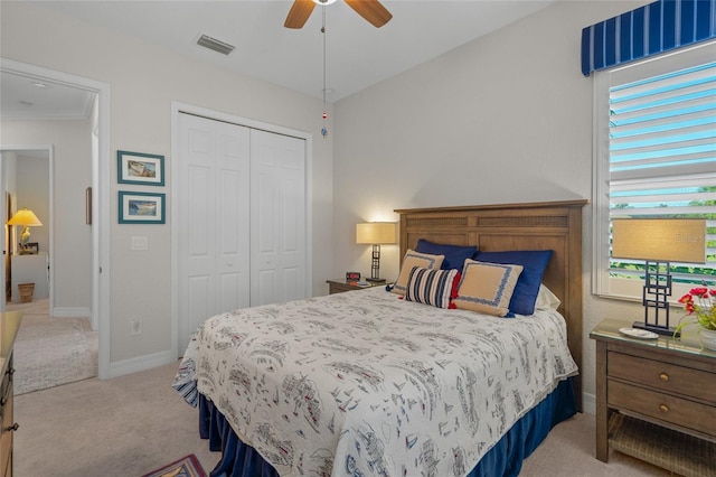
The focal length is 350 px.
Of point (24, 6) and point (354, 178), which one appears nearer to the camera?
point (24, 6)

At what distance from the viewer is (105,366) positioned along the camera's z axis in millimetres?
2939

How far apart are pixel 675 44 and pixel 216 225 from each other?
385cm

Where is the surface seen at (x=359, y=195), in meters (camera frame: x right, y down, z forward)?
(0.02, -0.52, 4.23)

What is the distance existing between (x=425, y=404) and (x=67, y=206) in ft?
19.4

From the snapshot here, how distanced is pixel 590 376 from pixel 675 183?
1355mm

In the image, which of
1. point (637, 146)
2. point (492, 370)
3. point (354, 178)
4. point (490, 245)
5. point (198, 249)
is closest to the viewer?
point (492, 370)

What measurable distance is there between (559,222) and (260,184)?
9.90 ft

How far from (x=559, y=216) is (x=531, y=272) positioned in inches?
19.3

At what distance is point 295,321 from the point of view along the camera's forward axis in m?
2.00

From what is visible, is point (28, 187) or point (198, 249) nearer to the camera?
point (198, 249)

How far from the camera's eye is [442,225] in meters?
3.24

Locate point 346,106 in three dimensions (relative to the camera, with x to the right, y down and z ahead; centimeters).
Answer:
(-15, -166, 443)

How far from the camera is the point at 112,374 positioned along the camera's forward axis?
9.77 feet

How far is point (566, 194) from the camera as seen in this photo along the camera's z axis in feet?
8.33

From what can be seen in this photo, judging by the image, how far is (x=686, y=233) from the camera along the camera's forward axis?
1.73m

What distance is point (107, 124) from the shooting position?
2.97 m

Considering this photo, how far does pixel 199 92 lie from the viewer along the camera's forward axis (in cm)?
351

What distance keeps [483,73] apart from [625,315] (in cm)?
217

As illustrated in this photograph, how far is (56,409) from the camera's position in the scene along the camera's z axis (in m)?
2.43

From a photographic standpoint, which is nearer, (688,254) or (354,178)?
(688,254)

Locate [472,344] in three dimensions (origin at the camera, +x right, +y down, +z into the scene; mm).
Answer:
(544, 501, 1664)

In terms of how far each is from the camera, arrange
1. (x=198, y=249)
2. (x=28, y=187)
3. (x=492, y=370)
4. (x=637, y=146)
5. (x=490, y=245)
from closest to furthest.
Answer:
(x=492, y=370), (x=637, y=146), (x=490, y=245), (x=198, y=249), (x=28, y=187)
